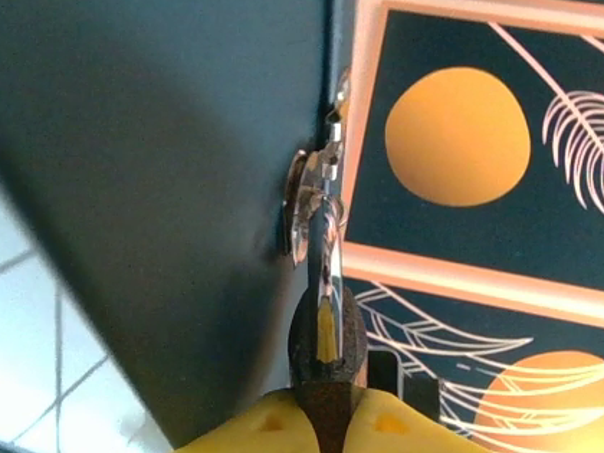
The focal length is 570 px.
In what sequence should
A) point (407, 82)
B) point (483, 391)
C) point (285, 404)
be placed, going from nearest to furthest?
point (285, 404)
point (483, 391)
point (407, 82)

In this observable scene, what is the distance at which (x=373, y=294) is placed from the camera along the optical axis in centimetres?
70.0

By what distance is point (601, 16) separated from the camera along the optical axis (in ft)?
2.258

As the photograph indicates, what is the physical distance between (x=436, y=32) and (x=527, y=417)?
485 mm

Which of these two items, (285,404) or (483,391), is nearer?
(285,404)

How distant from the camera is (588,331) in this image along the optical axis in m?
0.659

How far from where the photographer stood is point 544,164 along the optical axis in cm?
68.4

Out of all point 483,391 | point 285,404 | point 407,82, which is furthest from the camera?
point 407,82

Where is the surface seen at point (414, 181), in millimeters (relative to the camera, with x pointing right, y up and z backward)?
(141, 55, -706)

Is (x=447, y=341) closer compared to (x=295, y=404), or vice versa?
(x=295, y=404)

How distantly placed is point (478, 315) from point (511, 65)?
1.027 ft

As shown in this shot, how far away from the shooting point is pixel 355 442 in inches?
2.99

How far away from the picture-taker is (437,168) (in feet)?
2.305

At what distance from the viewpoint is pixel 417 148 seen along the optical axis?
0.709m

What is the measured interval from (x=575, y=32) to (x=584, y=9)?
0.032 m

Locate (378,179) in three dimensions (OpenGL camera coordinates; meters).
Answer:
(0.097, 0.059, -0.712)

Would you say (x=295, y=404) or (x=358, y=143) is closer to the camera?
(x=295, y=404)

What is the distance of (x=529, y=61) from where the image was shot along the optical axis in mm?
697

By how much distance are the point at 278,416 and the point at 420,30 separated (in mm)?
712

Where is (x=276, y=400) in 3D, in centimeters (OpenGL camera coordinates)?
(-0.4, -2.7, -8.8)

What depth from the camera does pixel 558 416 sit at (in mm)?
656

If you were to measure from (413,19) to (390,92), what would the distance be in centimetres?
10.1

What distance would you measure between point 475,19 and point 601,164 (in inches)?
9.40
